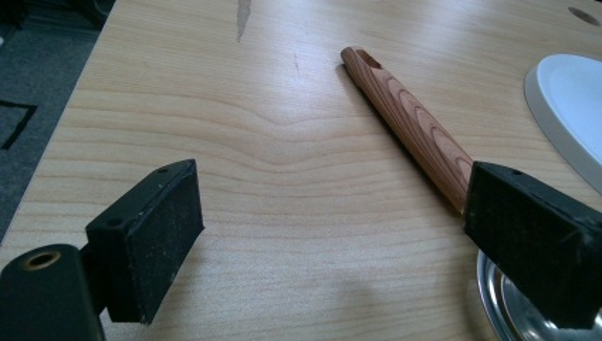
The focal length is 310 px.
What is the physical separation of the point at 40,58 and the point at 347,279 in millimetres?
1262

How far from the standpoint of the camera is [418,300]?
11.6cm

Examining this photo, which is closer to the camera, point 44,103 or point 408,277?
point 408,277

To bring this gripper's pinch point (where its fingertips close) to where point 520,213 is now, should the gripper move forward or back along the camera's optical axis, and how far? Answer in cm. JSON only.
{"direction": "back", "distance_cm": 4.0}

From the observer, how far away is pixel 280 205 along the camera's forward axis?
126 mm

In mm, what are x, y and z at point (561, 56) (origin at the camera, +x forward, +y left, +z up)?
(274, -233, 103)

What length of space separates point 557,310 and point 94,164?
146mm

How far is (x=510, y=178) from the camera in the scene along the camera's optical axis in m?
0.079

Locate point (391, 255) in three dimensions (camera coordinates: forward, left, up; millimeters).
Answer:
(125, -36, -34)

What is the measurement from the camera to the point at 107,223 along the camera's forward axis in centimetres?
5.9

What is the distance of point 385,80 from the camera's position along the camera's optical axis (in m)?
0.171

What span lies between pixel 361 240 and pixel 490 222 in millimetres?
52

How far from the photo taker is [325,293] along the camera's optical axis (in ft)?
0.359

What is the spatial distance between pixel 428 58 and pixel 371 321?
19.8 centimetres

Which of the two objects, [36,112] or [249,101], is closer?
[249,101]

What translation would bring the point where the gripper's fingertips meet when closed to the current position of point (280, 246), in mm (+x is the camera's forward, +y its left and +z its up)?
(2, 17, -21)

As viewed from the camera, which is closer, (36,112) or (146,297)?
(146,297)

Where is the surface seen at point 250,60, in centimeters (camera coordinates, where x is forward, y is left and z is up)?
(17.6, 2.9, 6.3)

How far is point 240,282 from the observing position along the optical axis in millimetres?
105

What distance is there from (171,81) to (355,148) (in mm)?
97

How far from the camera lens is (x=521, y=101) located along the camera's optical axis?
0.230 metres

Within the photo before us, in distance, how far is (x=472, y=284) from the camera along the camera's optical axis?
12.6 cm

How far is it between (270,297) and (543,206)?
0.081 metres

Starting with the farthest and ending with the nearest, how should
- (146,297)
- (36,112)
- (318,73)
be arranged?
(36,112), (318,73), (146,297)

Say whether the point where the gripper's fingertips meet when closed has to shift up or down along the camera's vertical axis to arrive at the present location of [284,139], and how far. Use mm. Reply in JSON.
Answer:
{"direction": "up", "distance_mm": 22}

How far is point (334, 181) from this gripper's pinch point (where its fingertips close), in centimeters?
2.7

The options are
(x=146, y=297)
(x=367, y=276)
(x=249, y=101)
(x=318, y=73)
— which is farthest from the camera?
(x=318, y=73)
